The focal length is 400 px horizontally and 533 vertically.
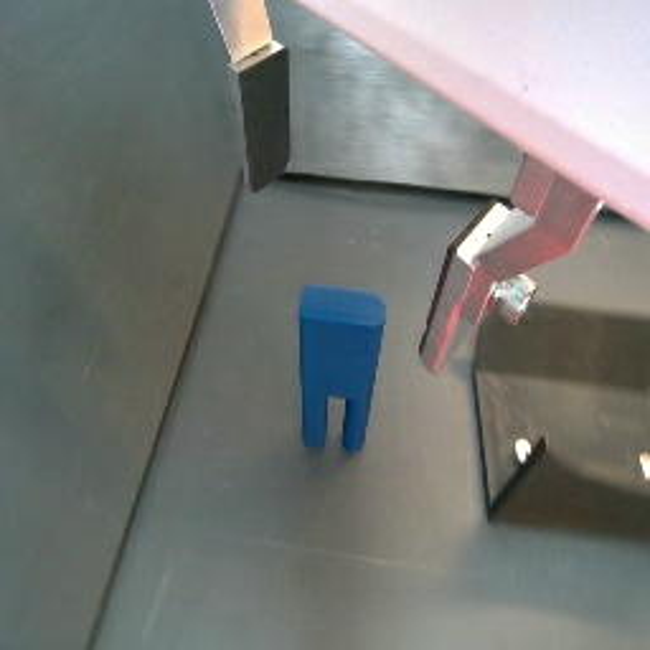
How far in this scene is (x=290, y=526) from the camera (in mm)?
233

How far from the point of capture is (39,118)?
0.788 ft

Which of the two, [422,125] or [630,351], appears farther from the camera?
[422,125]

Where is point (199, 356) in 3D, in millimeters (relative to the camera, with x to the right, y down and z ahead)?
(-86, 16, 288)

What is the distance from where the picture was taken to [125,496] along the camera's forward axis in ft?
0.746

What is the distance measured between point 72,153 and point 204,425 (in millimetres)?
155

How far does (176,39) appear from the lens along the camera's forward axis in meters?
0.349

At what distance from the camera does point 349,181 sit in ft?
1.231

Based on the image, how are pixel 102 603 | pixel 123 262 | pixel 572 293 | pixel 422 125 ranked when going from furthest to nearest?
pixel 422 125
pixel 572 293
pixel 123 262
pixel 102 603

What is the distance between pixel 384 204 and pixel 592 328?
18.3 cm

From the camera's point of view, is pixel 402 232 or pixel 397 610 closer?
pixel 397 610

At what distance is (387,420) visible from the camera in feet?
0.871

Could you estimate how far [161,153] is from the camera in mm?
306

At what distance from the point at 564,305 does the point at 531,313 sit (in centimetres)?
2.2

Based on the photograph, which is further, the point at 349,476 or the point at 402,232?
the point at 402,232

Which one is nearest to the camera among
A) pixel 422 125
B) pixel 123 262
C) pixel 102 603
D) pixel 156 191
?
pixel 102 603

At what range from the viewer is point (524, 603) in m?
0.215

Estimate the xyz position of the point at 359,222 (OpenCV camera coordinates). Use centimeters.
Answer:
(3.8, -7.1, 35.8)

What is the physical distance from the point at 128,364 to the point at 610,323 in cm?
31.4

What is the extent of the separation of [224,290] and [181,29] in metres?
0.192

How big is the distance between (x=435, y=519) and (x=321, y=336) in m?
0.119

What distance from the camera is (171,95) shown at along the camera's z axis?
1.077 ft

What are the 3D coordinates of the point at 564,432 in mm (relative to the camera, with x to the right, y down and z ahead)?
(160, 51, 254)
